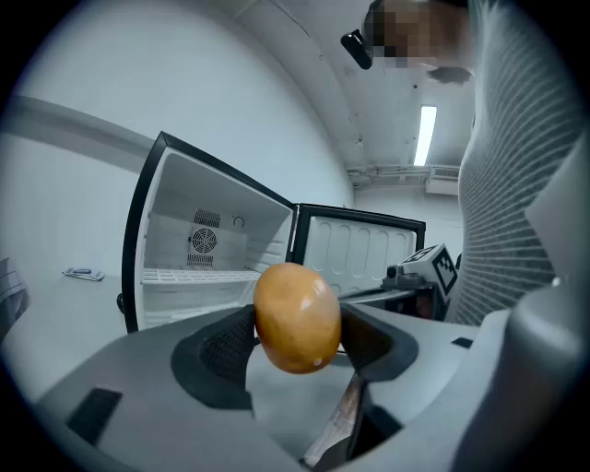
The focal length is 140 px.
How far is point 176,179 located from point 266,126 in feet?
3.598

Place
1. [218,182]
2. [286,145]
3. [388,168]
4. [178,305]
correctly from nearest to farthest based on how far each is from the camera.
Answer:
[218,182], [178,305], [286,145], [388,168]

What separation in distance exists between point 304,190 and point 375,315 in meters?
1.555

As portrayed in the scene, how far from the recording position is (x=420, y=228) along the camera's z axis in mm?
341

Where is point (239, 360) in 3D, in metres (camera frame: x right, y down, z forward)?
(-0.033, 0.073, 0.061)

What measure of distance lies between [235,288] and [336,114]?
2512 millimetres

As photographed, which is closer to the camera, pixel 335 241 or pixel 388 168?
pixel 335 241

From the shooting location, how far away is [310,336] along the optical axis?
6.6 centimetres

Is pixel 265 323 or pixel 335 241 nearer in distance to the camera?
pixel 265 323

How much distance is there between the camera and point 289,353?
0.064m

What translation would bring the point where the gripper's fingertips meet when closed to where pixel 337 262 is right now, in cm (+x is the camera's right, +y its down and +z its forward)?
(11.5, 2.4, 29.1)

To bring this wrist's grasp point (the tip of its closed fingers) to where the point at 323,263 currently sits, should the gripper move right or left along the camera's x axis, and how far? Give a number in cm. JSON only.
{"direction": "right", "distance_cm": 7.2}

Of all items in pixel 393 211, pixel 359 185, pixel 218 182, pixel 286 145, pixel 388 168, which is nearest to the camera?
pixel 218 182

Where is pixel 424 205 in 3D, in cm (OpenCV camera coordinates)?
(313.9, -76.4, 266.2)

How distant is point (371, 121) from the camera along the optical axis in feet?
5.392

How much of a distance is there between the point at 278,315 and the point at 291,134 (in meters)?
1.641

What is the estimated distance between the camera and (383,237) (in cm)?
37.6

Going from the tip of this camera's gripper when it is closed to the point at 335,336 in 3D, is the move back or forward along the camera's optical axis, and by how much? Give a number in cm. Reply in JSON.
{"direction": "back", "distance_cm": 3.9}

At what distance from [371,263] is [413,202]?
3.720m

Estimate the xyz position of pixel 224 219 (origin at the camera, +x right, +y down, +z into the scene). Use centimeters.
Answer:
(-26.2, -6.0, 47.2)

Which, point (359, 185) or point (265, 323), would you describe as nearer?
point (265, 323)

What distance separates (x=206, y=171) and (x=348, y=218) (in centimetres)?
38.2

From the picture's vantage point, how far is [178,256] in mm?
346

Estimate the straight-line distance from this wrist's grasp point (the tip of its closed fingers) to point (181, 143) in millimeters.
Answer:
310

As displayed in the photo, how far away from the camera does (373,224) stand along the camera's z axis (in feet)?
1.264

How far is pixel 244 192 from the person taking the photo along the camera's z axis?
327 millimetres

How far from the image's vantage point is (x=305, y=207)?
43.4cm
